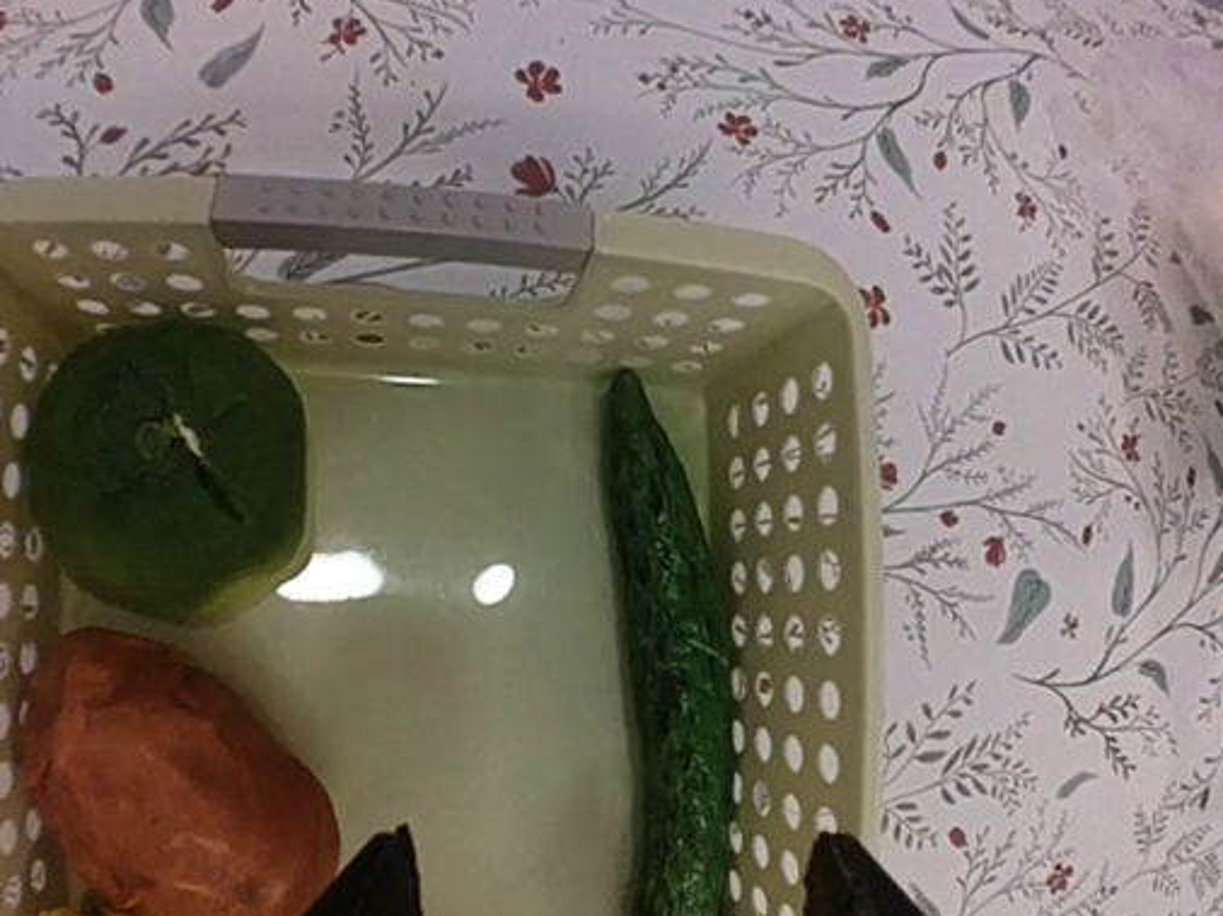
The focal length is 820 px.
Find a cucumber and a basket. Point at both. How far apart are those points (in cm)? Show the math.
Cucumber: at (670, 593), depth ≈ 21.7 cm
Basket: at (450, 641), depth ≈ 22.3 cm
Offset across the image ≈ 6.2 cm
Depth offset = 22.3 - 21.7 = 0.6 cm
Total distance = √(offset across the image² + depth offset²) = √(6.2² + 0.6²) = 6.2 cm
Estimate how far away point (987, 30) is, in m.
0.335
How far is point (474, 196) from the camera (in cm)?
16.1
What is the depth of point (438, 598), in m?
0.224
